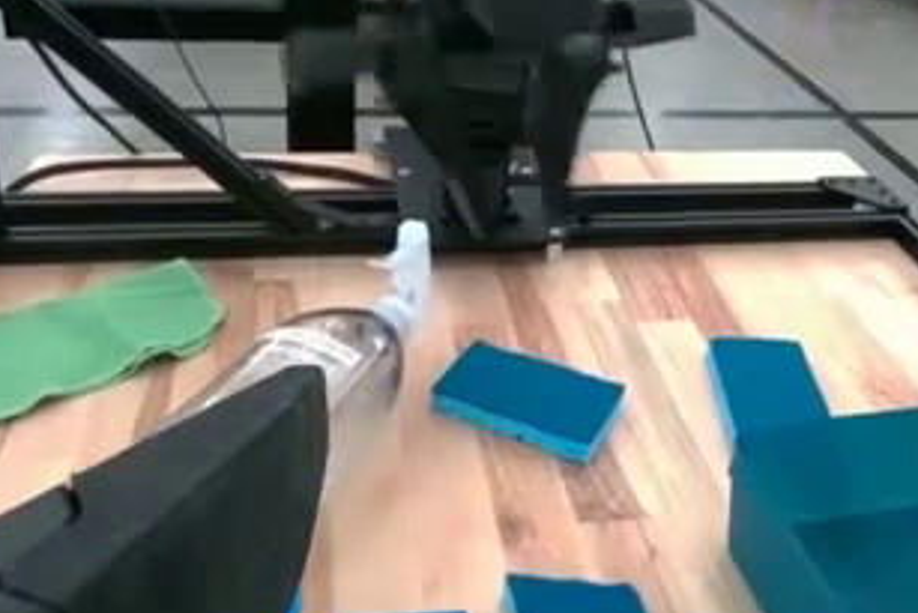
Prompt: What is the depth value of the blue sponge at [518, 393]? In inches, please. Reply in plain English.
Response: The distance between the lens and the blue sponge at [518, 393] is 23.9 in.

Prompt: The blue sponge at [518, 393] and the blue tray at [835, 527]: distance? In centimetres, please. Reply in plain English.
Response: A string stretched from the blue sponge at [518, 393] to the blue tray at [835, 527] would measure 20.0 cm.

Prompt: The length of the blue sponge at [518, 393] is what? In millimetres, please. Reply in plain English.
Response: The true length of the blue sponge at [518, 393], not its pixel size, is 109 mm.

